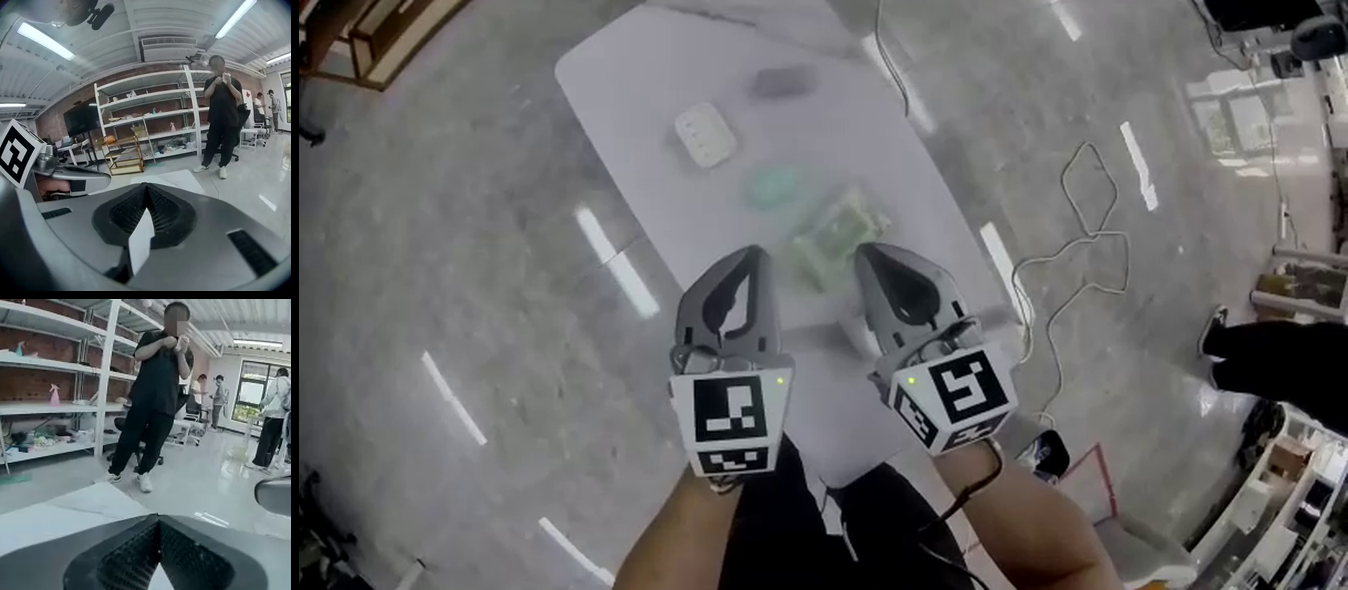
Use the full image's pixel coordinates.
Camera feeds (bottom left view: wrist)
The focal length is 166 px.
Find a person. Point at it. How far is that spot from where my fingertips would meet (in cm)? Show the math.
Where the fingertips would meet: at (167, 509), depth ≈ 11.0 cm
Person: at (157, 395), depth ≈ 121.1 cm
Forward = object depth - fingertip depth = 121.1 - 11.0 = 110.1 cm
Right of the fingertips ≈ 0.4 cm
Down from the fingertips ≈ -32.9 cm
Total distance = √(forward² + right² + down²) = √(110.1² + 0.4² + (-32.9)²) = 114.9 cm
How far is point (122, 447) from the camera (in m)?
1.333
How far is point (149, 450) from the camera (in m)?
1.381
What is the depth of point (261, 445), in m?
2.282
